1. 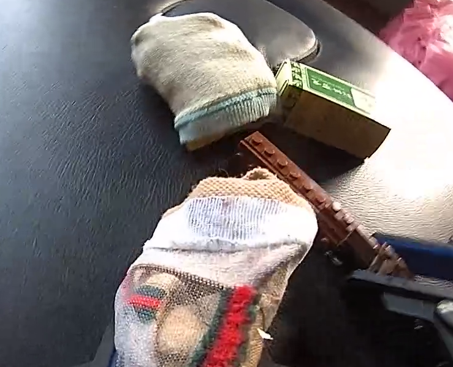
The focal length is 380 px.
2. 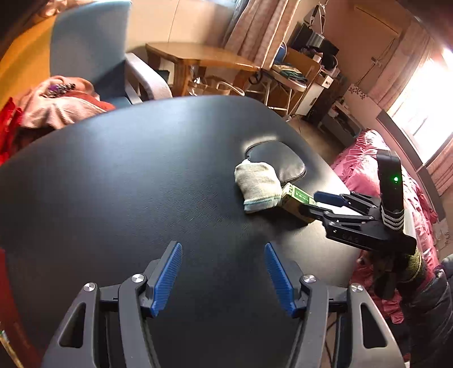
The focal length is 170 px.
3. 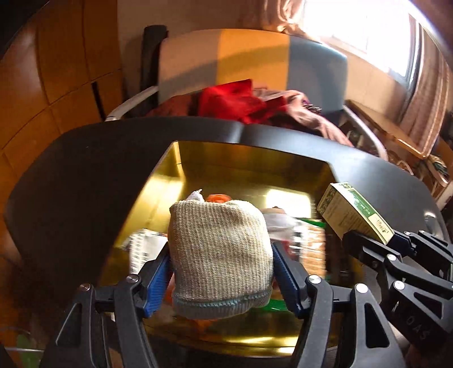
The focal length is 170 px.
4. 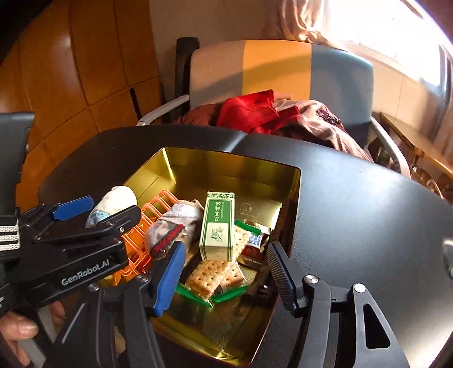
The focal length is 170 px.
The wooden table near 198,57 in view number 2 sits 58.3 centimetres from the camera.
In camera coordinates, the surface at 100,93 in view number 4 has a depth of 78.0 centimetres.
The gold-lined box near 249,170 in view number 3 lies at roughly 30.2 centimetres from the camera.
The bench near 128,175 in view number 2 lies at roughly 22.6 centimetres from the camera.
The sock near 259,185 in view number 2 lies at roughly 24.0 centimetres from the camera.
